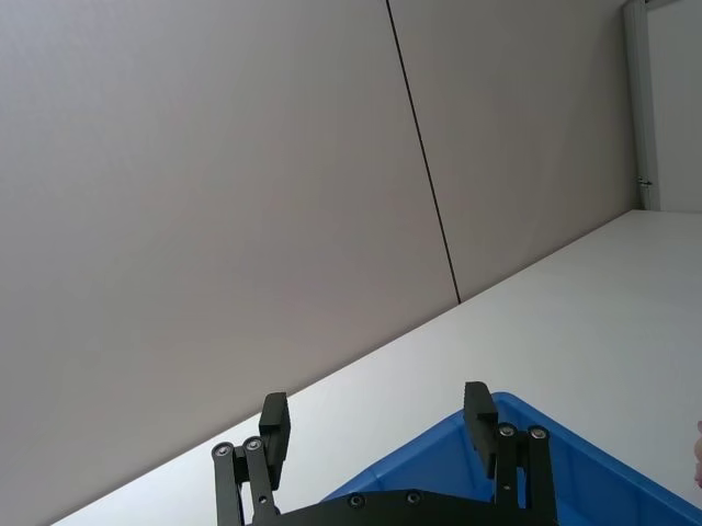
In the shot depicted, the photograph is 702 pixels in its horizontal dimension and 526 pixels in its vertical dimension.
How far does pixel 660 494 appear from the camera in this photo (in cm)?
23.7

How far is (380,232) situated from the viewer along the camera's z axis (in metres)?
0.589

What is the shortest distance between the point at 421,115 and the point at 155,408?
496 mm

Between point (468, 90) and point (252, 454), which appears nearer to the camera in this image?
point (252, 454)

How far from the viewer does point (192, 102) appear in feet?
1.516

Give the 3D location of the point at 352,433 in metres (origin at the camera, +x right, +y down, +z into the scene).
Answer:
(0.000, 0.188, 0.457)

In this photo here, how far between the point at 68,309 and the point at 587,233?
0.791m

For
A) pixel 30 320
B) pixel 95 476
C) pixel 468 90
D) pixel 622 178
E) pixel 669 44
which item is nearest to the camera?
pixel 30 320

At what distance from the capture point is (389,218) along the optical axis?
0.593m

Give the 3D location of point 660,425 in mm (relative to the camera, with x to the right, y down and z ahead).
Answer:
(257, 141, 357)

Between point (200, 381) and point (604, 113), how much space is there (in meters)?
0.770

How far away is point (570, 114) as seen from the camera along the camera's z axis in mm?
707

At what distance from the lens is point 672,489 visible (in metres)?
0.307

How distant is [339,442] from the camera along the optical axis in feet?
1.475

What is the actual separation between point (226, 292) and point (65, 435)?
0.731 ft

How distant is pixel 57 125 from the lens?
1.355 feet

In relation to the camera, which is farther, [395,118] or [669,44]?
[669,44]

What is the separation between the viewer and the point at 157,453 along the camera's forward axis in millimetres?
499

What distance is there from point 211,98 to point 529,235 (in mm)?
528

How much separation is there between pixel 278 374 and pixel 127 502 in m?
0.206

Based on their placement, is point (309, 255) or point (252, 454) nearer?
point (252, 454)

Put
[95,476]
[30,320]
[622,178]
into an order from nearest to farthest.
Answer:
[30,320]
[95,476]
[622,178]

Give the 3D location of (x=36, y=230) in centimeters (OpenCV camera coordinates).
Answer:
(-30.9, -2.5, 41.8)
